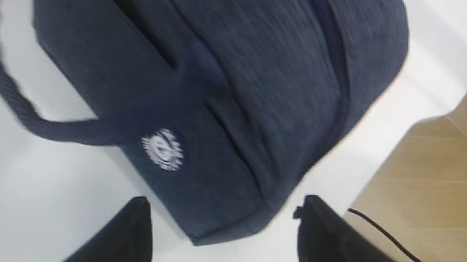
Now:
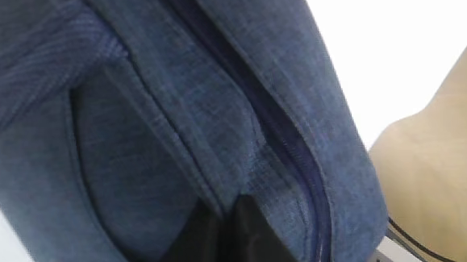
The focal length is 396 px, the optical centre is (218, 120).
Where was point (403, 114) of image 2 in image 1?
[439, 114]
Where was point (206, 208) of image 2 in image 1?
on the gripper
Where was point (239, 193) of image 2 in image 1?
moved
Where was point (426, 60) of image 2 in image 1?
[459, 67]
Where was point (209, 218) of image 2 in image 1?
on the gripper
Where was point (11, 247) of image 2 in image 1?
out of view
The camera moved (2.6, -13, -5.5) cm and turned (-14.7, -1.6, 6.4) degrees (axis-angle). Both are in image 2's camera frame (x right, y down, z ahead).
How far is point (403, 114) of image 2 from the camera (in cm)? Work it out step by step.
Match in image 1: (439, 114)
Lens distortion: small
With the camera's turn undone = (439, 114) rotated by (14.7, 1.6, -6.4) degrees = (457, -19)
Disparity in y = -19 − 114 = -133 px
Pixels from centre = -19 − 120 = -139 px
Depth = (focal length × move down − pixels from centre × move ahead) / disparity = (396 × (-13) − (-139) × (-5.5)) / (-133) = (-5148 − 764.5) / (-133) = -5912.5 / (-133) = 44.5 cm
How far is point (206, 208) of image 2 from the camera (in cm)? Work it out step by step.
Match in image 1: it moves with the camera, so can't triangulate
Depth by eye ≈ 10.5 cm
